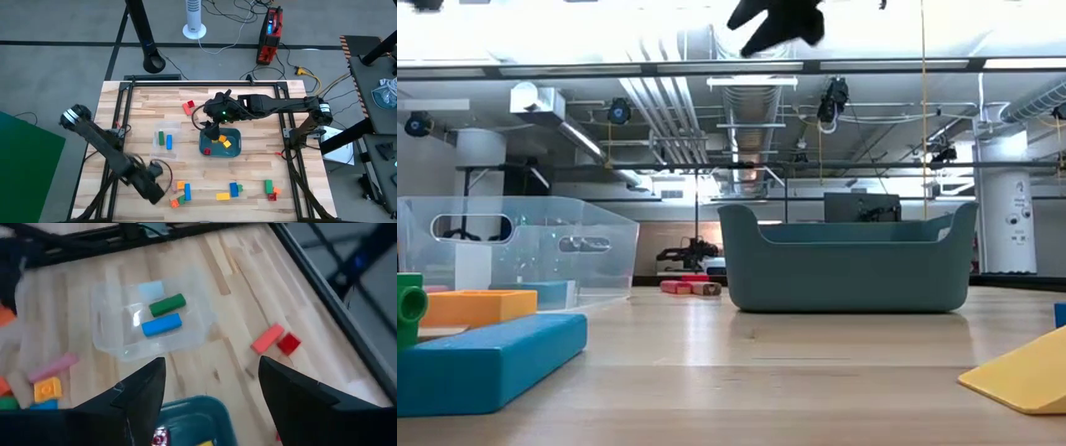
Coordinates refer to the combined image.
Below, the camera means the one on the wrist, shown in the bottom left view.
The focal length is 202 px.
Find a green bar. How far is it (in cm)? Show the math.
Location: (167, 304)
Edge pixels: (150, 311), (184, 298)
Span in the image = sqrt((184 - 150)**2 + (311 - 298)**2) = 36 px
Actual span ~ 7.4 cm
Depth = focal length * actual span / span in the image = 202 * 7.4 / 36 = 41.5 cm
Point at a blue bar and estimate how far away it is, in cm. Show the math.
Location: (161, 324)
Edge pixels: (142, 331), (180, 319)
Span in the image = sqrt((180 - 142)**2 + (331 - 319)**2) = 40 px
Actual span ~ 7.7 cm
Depth = focal length * actual span / span in the image = 202 * 7.7 / 40 = 38.9 cm
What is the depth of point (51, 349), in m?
0.39
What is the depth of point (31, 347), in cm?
39.1
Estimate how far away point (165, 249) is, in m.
0.51
